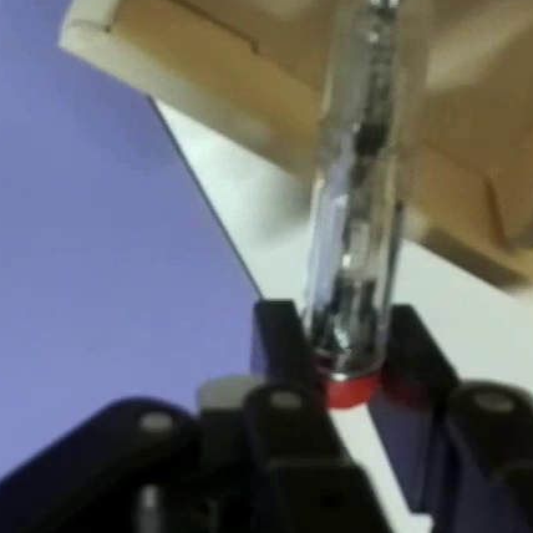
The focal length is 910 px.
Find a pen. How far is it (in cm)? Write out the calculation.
Pixel: (367, 120)
Edges: (322, 103), (402, 112)
Size in pixels = √((402 − 322)² + (112 − 103)²) = 81 px
Real size ≈ 1.3 cm
Depth = focal length × real size / size in pixels = 910 × 1.3 / 81 = 14.6 cm
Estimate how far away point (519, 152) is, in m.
0.179
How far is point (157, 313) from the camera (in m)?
0.219
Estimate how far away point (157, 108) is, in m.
0.189
